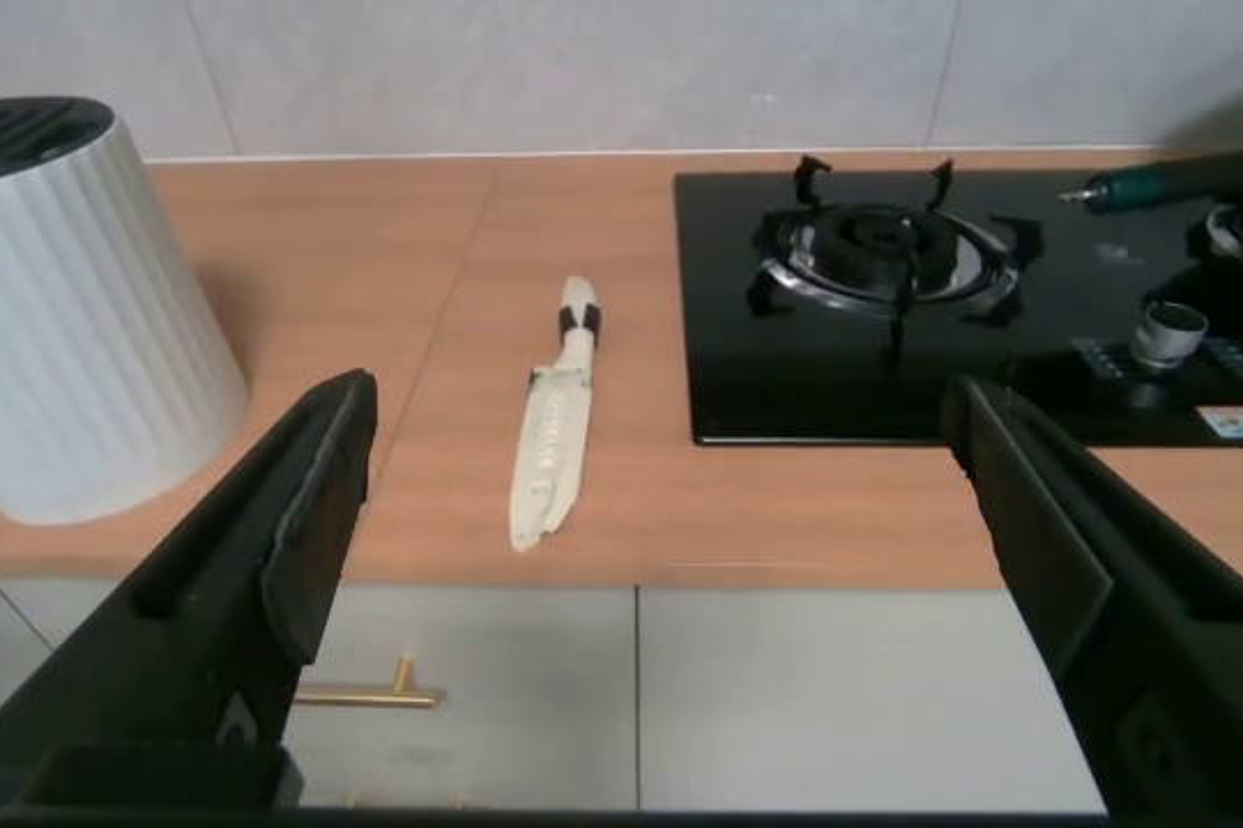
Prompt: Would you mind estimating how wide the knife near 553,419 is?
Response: 4.4 centimetres.

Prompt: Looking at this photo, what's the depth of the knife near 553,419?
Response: 48.6 centimetres.

